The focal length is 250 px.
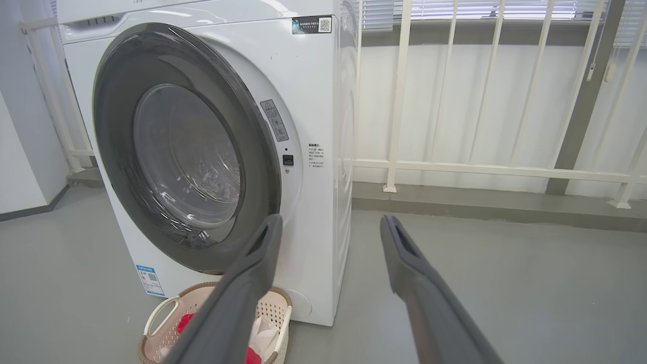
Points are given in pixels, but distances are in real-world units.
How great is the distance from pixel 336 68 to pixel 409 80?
3.391ft

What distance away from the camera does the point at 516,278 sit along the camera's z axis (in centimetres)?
85.0

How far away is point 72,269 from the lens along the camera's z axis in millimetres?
941

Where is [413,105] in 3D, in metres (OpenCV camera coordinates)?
(0.485, -0.513, 1.334)

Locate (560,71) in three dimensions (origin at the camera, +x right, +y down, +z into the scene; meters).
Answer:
(1.154, -0.629, 1.149)

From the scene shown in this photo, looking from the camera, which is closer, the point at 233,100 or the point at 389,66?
the point at 233,100

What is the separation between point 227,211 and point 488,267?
93.0 centimetres

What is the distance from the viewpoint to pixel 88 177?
1733 millimetres

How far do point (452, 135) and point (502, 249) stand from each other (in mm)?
647

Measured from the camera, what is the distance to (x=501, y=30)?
1.109 m

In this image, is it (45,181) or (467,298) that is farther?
(45,181)

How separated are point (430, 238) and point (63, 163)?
2.501m

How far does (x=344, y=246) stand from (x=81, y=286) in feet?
3.095

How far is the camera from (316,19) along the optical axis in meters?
0.397

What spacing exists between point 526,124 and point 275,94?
126.9cm

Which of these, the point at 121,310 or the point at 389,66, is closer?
the point at 121,310

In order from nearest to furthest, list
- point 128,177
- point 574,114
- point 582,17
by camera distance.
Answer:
point 128,177, point 582,17, point 574,114

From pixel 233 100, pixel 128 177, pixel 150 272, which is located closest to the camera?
pixel 233 100

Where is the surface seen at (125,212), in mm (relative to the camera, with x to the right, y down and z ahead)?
(-528, 31, 654)

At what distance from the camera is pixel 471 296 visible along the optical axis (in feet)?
2.586

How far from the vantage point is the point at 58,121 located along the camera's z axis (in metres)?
1.698

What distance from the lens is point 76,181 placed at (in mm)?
1765

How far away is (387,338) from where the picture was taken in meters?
0.653
